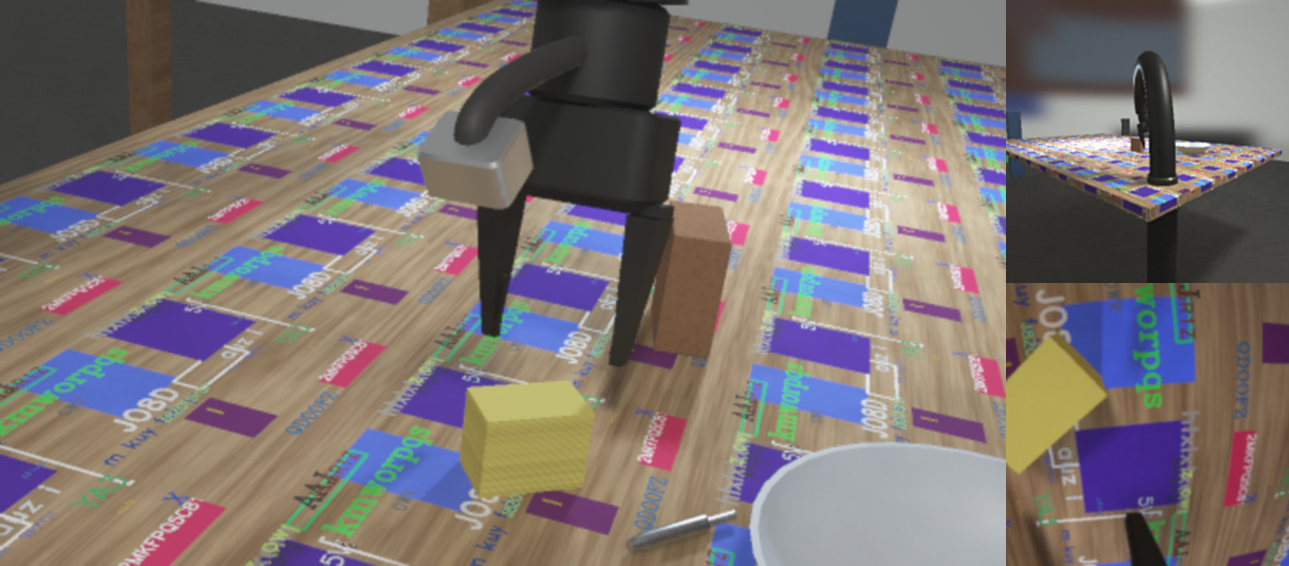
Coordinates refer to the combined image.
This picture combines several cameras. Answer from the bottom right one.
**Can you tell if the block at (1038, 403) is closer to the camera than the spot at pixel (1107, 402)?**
yes

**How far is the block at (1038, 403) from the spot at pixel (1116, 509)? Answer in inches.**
3.8 inches or so.

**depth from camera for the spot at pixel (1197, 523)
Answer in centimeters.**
About 19.1 centimeters from the camera.

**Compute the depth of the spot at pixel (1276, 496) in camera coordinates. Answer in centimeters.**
Approximately 19.8 centimeters.

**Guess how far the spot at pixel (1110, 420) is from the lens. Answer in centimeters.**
Depth: 15.3 centimeters.

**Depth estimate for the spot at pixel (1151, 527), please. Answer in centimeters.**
I'd say 18.4 centimeters.

